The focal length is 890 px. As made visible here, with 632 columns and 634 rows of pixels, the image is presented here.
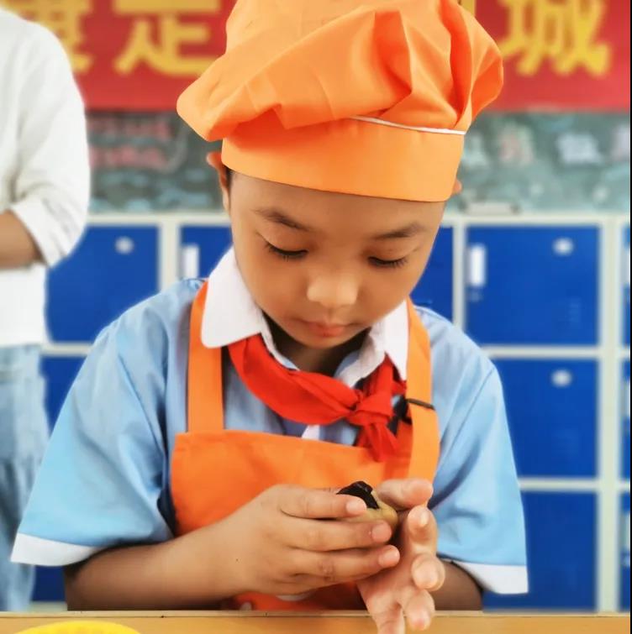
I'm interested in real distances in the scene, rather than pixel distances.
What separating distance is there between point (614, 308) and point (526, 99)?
568 mm

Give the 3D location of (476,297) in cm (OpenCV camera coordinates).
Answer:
(40, -5, 223)

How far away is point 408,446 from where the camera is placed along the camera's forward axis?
0.83 metres

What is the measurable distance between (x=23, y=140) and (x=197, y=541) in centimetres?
77

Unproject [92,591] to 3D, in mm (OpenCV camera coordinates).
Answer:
(-203, 249, 812)

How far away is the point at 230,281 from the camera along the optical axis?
33.3 inches

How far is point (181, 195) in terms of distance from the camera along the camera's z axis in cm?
249

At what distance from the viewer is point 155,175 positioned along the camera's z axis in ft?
8.16

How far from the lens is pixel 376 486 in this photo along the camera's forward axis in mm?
742

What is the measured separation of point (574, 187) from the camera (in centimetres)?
253

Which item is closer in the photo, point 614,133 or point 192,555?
point 192,555

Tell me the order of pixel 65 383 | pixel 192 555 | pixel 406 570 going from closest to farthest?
pixel 406 570
pixel 192 555
pixel 65 383

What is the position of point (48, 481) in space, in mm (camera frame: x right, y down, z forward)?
(-242, 149, 809)

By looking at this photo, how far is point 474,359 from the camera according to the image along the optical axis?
88 centimetres

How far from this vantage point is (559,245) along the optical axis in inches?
88.0

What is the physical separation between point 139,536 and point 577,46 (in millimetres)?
1776

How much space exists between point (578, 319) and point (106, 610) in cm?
173

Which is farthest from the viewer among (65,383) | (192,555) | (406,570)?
(65,383)

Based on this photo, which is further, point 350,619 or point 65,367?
point 65,367

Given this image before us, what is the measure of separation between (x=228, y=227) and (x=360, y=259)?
4.98ft

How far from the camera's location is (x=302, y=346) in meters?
0.87

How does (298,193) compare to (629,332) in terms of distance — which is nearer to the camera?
(298,193)

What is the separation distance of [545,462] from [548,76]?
38.4 inches
